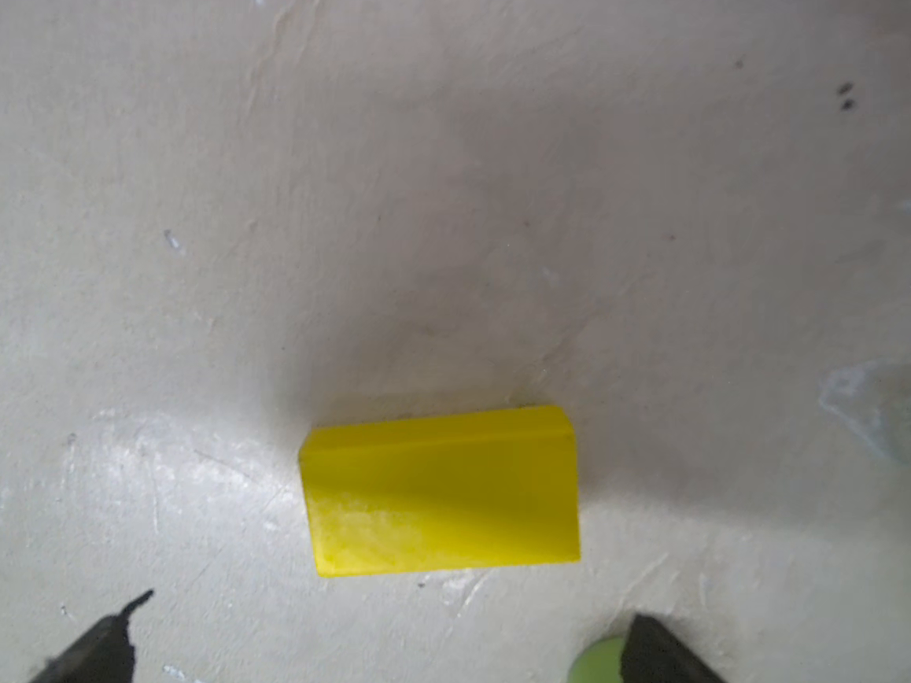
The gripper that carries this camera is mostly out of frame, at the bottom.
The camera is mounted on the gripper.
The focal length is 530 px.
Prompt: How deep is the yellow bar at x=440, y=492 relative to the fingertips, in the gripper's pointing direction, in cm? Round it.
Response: 3cm

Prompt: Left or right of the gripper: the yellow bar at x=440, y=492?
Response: Right

